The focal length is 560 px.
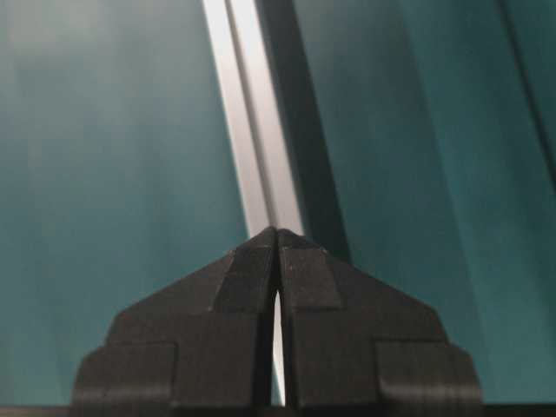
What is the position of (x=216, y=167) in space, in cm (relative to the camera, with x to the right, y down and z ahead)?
(-3.7, -3.2, 36.2)

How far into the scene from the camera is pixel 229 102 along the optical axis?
0.312 metres

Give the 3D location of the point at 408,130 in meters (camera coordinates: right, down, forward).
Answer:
(0.083, -0.053, 0.348)

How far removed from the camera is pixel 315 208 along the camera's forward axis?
35.3cm

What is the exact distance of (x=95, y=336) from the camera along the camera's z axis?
35.3cm

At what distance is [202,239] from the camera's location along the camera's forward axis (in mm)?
360

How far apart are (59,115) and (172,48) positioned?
0.087 metres

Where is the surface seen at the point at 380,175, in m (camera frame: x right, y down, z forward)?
(0.065, -0.026, 0.349)

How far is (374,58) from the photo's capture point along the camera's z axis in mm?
351

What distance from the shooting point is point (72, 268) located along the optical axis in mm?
358

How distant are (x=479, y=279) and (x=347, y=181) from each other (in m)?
0.098

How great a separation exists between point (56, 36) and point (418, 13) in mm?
238

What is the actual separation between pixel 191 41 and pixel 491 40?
187 millimetres

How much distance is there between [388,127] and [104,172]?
0.605ft

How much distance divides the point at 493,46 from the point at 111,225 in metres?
0.262

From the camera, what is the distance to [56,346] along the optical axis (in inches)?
13.83

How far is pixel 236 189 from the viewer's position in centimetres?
35.9

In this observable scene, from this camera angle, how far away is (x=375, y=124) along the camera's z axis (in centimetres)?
35.1
